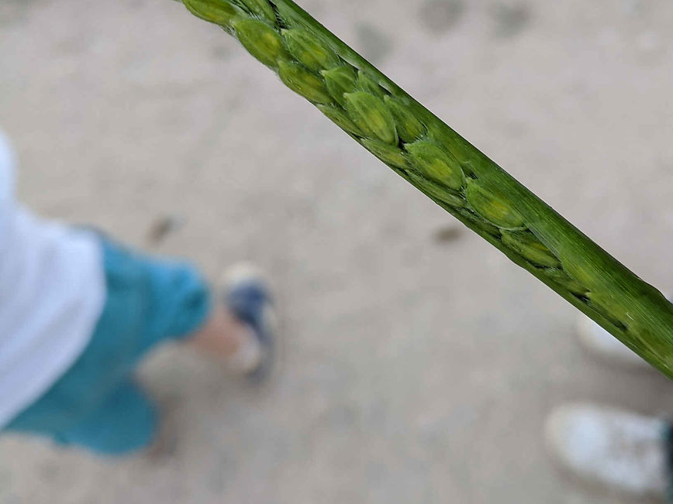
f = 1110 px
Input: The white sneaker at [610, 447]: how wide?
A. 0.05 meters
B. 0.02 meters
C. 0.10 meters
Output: C
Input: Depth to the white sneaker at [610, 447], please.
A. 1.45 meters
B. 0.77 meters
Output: A
